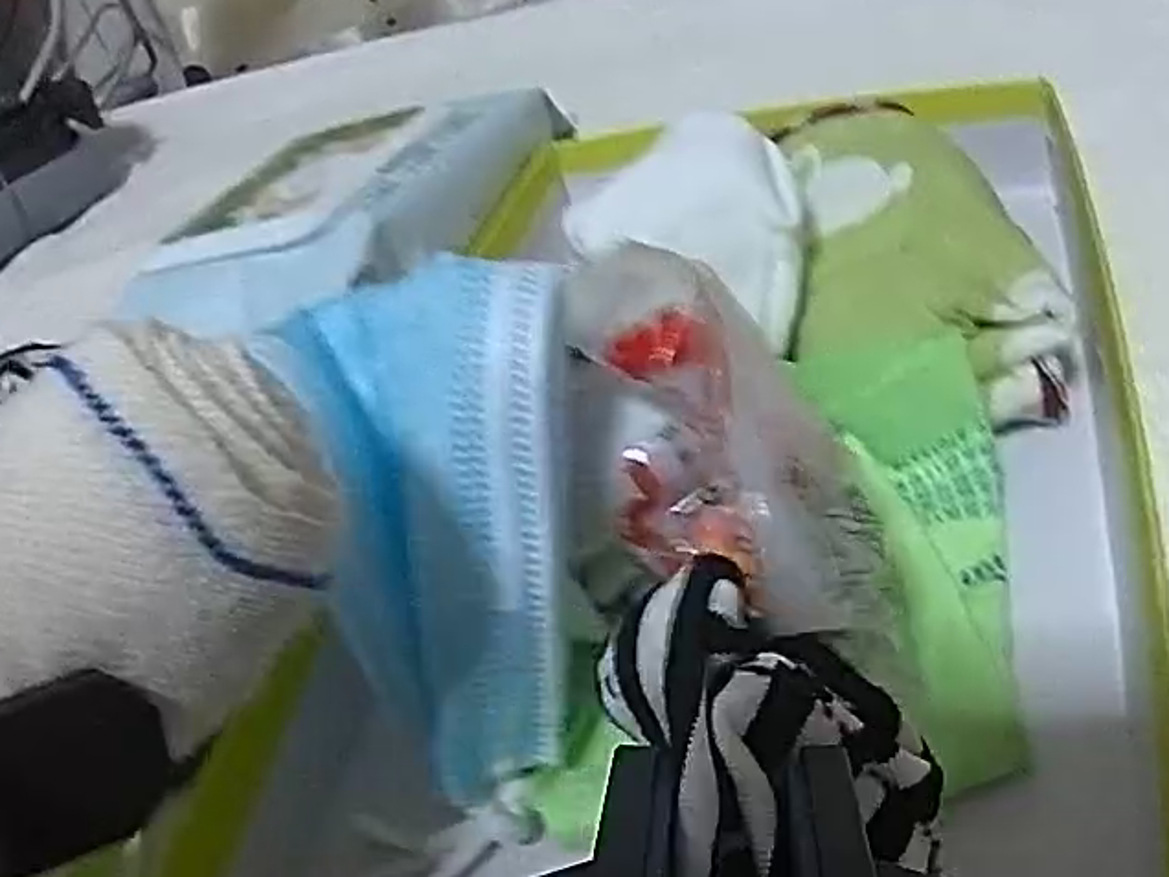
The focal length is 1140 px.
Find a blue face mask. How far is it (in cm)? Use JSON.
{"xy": [431, 381], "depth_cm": 15.3}
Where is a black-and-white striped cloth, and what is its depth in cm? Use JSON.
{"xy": [697, 679], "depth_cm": 12.5}
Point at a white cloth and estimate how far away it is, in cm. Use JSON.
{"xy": [717, 197], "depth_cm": 23.6}
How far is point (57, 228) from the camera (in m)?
0.536
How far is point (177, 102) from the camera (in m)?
0.642
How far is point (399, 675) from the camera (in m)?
0.154
